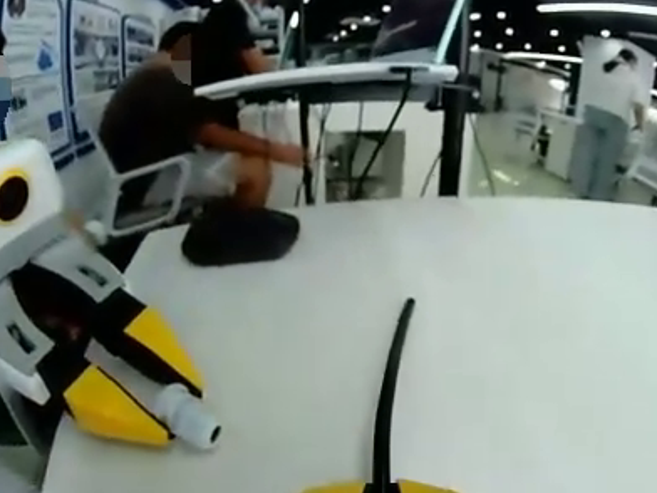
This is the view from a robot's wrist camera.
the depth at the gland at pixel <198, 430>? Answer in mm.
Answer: about 121 millimeters
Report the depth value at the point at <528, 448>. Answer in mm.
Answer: about 116 millimeters
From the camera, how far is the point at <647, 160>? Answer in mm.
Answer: about 1912 millimeters
